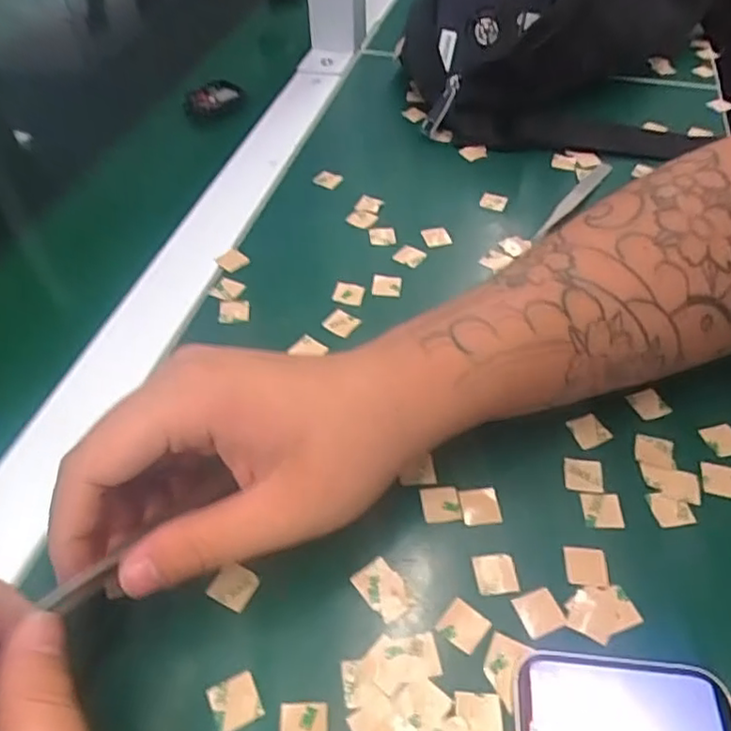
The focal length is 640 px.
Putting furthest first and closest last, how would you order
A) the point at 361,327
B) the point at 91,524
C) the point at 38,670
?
the point at 361,327
the point at 91,524
the point at 38,670

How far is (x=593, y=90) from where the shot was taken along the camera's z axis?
1.634ft

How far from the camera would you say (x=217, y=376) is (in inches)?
8.20

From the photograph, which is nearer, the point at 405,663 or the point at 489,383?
the point at 405,663

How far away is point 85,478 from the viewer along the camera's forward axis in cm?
19.8

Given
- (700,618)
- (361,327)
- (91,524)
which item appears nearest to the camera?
(91,524)

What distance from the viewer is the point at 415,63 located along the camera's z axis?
49.5 cm

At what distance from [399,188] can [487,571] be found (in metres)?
0.26

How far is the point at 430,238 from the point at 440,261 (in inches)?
0.92

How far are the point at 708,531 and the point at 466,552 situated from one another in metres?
0.10

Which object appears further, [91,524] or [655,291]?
[655,291]

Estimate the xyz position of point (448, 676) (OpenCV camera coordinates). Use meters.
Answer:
(0.029, 0.107, 0.220)

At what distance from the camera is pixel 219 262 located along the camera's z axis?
1.209ft

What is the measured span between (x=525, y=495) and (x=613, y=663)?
0.237ft

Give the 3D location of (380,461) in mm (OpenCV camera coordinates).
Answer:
(5, 34, 225)

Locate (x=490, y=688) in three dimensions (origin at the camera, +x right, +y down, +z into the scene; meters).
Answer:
(0.043, 0.110, 0.218)

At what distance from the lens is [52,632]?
0.599 feet

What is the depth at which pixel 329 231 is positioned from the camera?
398mm

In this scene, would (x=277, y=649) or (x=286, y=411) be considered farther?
(x=277, y=649)

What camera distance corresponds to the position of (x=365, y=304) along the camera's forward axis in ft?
1.14

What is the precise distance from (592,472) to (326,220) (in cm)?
22.7

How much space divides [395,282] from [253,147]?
15.8 centimetres

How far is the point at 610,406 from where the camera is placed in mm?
296
